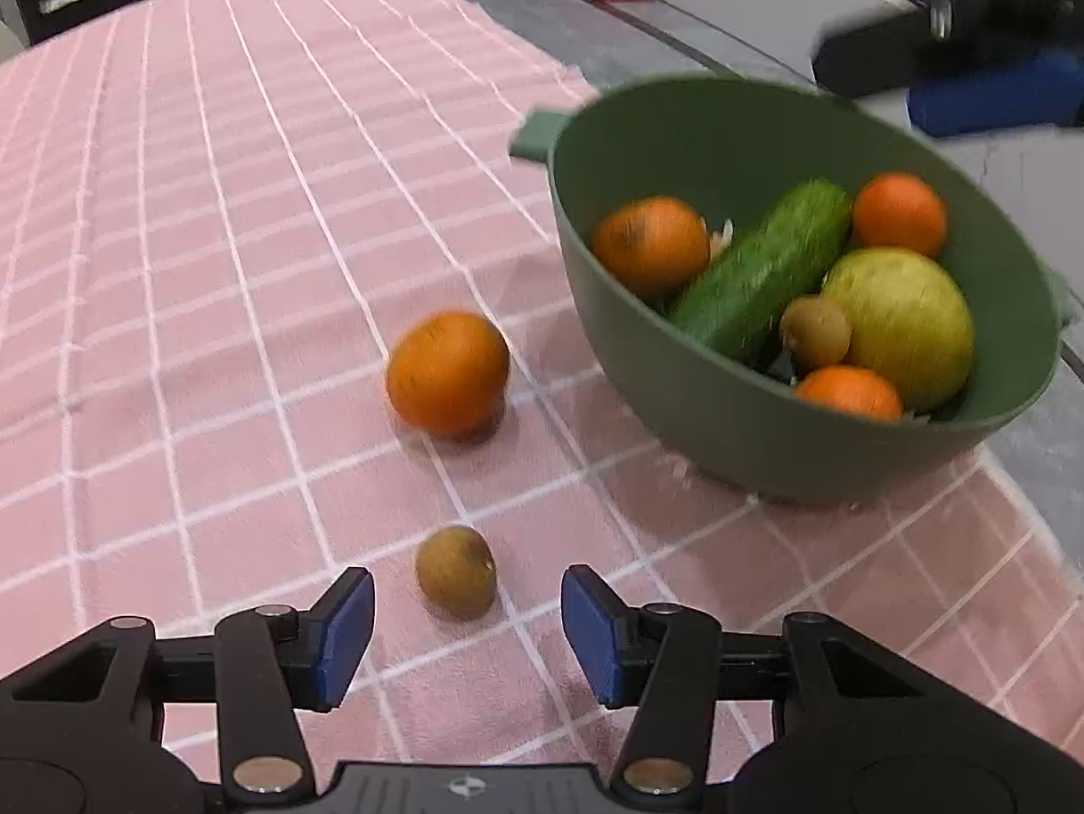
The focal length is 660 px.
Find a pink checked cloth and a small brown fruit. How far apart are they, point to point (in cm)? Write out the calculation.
Pink checked cloth: pixel (106, 273), depth: about 30.6 cm
Small brown fruit: pixel (457, 570), depth: about 18.8 cm
Gap across the image: about 22.3 cm
Depth gap = 30.6 - 18.8 = 11.8 cm
Total distance = sqrt(gap across the image^2 + depth gap^2) = sqrt(22.3^2 + 11.8^2) = 25.2 cm
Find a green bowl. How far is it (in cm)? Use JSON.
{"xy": [800, 452], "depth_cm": 16.4}
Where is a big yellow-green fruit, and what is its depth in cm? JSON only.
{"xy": [900, 326], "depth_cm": 19.7}
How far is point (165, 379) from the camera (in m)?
0.260
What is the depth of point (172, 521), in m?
0.220
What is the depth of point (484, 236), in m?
0.308
